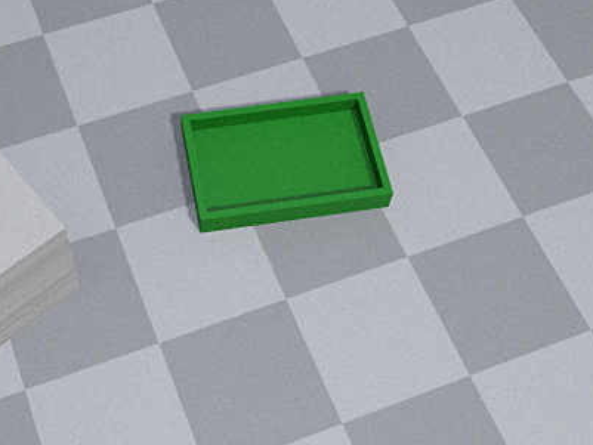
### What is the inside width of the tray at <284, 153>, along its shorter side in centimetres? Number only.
4

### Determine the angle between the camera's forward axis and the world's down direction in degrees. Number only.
28

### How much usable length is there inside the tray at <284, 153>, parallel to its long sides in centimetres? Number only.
7

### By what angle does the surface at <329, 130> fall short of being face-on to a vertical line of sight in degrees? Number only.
0

